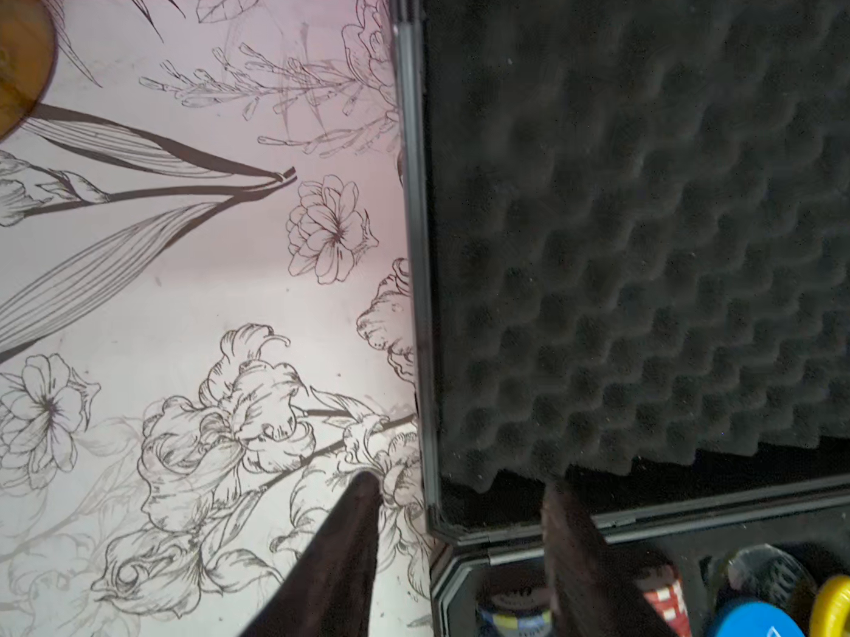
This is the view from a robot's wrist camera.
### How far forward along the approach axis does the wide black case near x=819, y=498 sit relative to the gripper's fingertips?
Something like 6.6 centimeters.

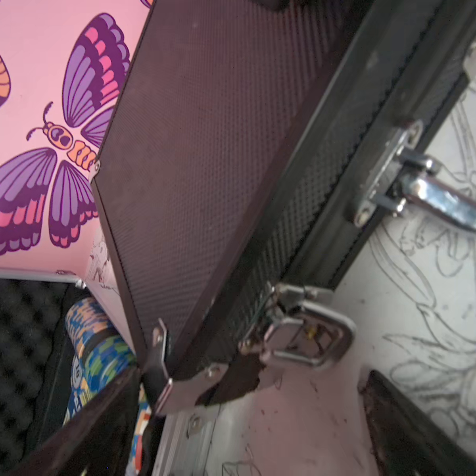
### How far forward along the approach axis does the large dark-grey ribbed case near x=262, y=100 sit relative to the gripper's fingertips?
Something like 2.7 centimeters.

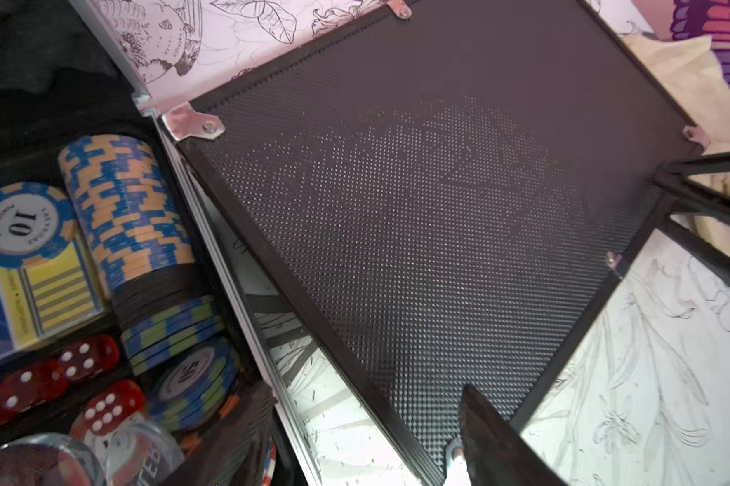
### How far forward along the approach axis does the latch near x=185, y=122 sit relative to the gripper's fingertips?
Something like 6.9 centimeters.

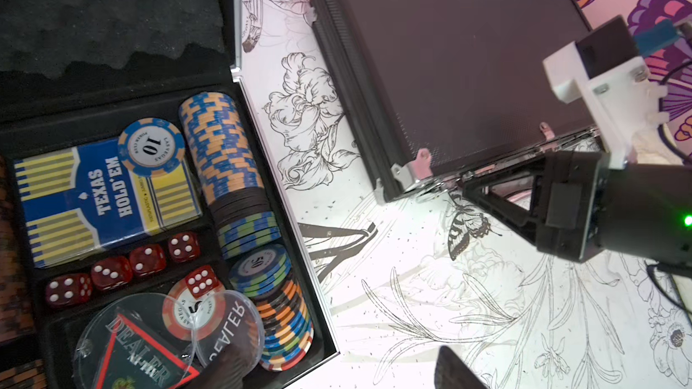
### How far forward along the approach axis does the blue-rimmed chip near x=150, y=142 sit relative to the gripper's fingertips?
Something like 12.1 centimeters.

